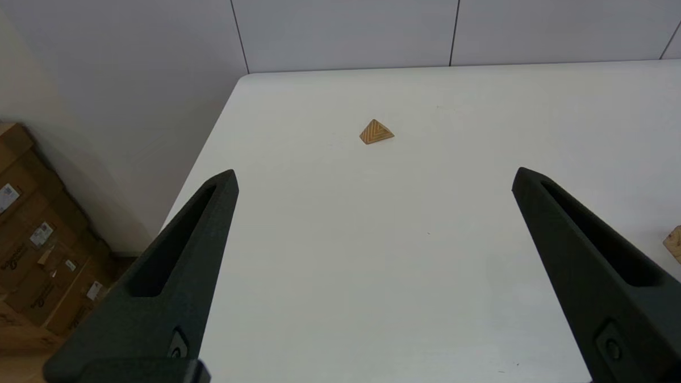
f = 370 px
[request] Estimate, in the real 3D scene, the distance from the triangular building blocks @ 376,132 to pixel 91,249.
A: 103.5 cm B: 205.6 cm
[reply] A
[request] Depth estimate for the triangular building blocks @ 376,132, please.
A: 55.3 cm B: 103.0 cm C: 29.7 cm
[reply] A
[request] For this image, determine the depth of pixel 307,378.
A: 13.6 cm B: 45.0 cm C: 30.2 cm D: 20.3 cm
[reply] C
